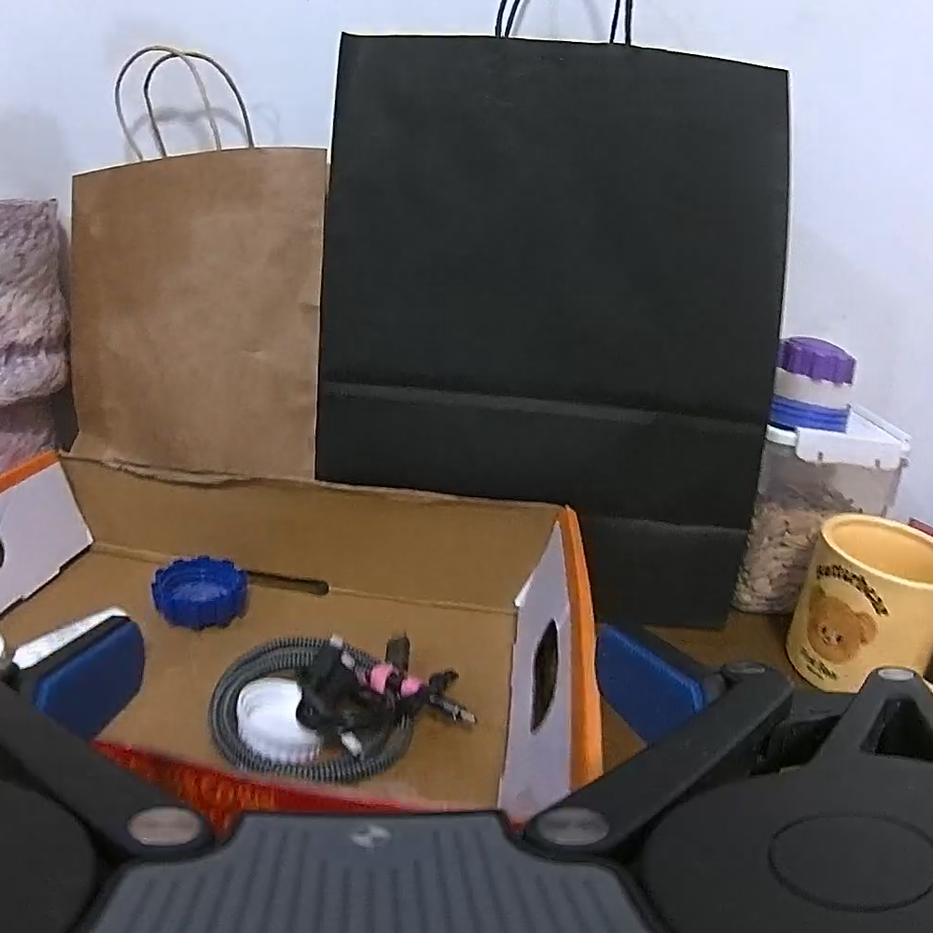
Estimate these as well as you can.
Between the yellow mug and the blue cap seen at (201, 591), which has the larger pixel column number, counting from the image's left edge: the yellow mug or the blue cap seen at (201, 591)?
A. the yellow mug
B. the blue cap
A
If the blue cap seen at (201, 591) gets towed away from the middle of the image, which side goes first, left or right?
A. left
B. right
A
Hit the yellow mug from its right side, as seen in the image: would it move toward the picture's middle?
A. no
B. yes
B
